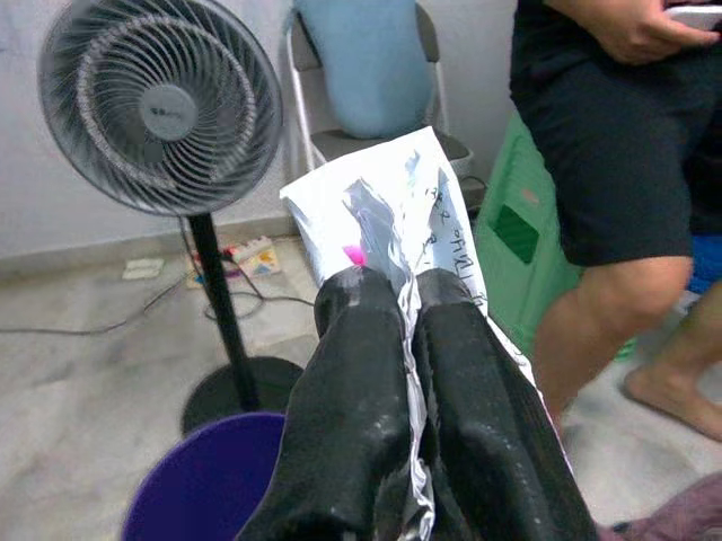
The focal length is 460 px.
Using depth, how far is pixel [135, 79] from pixel [553, 228] in mm? Just the number.
689
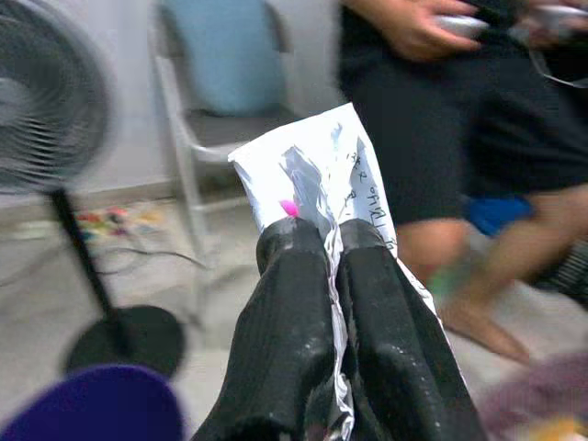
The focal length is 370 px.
Using depth, how far is pixel [325, 130] from pixel [548, 274] in mm? Just the number.
1183
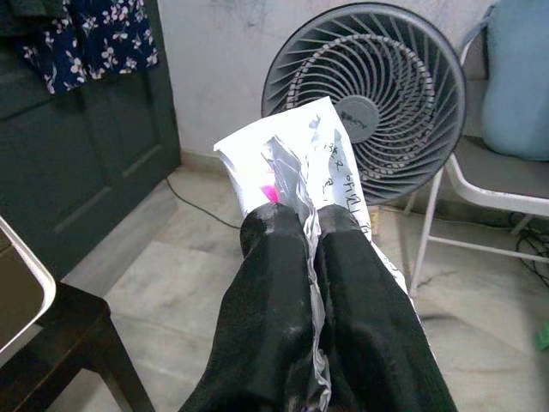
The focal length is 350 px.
Using depth, how far is pixel [521, 180] from pixel [67, 316] in mm? Just the number.
947
